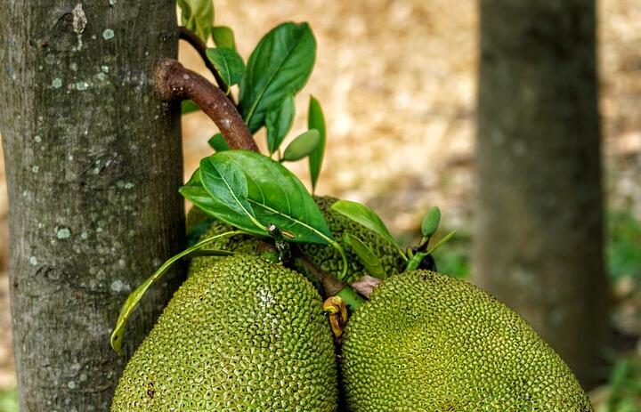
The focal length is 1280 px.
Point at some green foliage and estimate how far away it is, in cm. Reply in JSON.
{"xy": [257, 197], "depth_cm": 120.6}
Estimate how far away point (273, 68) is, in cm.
135.0
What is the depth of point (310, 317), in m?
1.154
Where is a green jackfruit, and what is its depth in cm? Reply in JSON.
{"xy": [316, 251], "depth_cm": 124.9}
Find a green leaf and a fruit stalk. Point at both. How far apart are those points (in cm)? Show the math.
Green leaf: pixel (154, 279), depth ≈ 116.3 cm
Fruit stalk: pixel (206, 100), depth ≈ 122.0 cm
Offset across the image ≈ 17.3 cm
Depth offset = 122.0 - 116.3 = 5.7 cm
Distance = √(offset across the image² + depth offset²) = √(17.3² + 5.7²) = 18.2 cm
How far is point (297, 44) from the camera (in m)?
1.370
